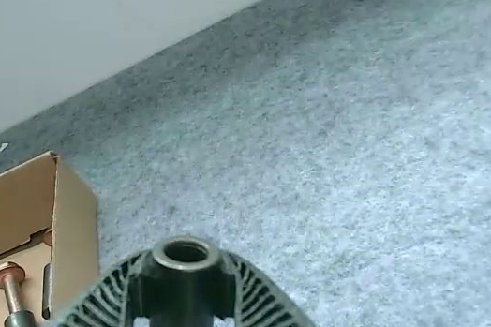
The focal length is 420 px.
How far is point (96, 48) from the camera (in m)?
0.418
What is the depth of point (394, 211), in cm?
22.9
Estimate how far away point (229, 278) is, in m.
0.110
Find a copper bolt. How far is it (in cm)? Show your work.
Position in the image: (9, 274)
Edge pixels: (8, 261), (8, 312)
Size in the image = 312 − 261 = 51 px
Actual size ≈ 3.6 cm
Distance = focal length × actual size ÷ size in the image = 420 × 3.6 ÷ 51 = 29.6 cm
